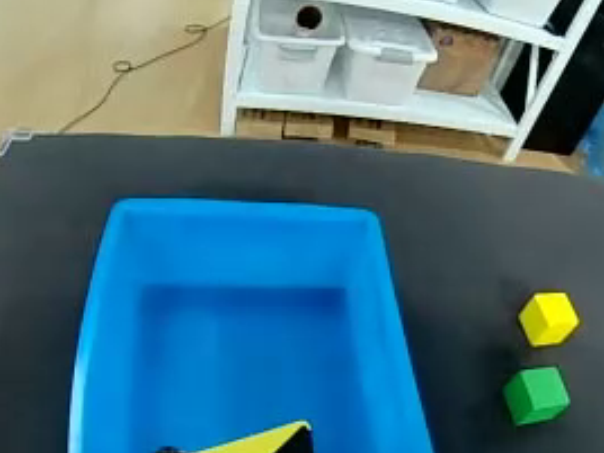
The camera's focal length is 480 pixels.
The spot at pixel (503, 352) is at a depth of 31.6cm.
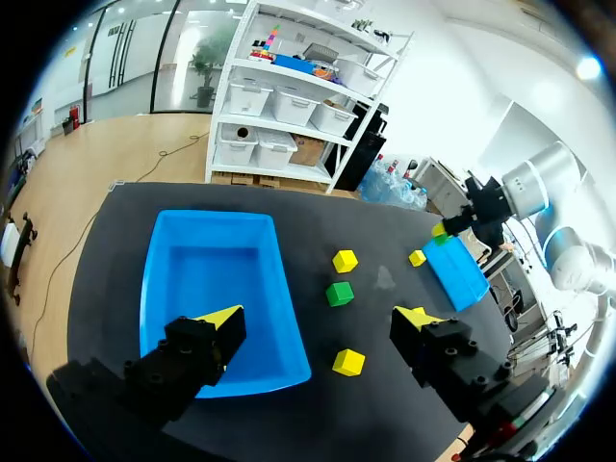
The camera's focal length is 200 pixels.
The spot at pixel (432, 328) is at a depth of 6.7cm.
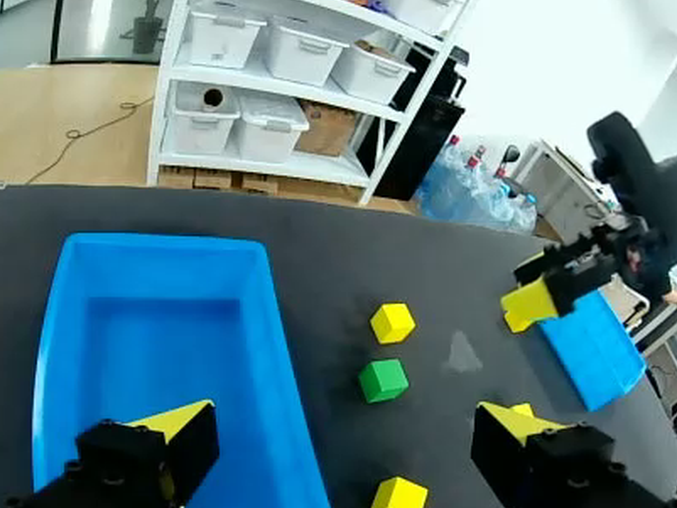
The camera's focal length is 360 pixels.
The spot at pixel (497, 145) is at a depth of 238.2cm.
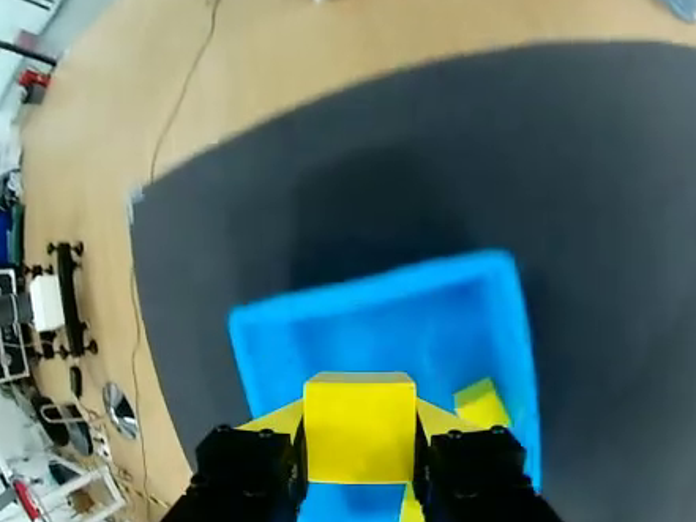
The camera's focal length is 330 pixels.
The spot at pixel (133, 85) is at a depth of 139.3cm.
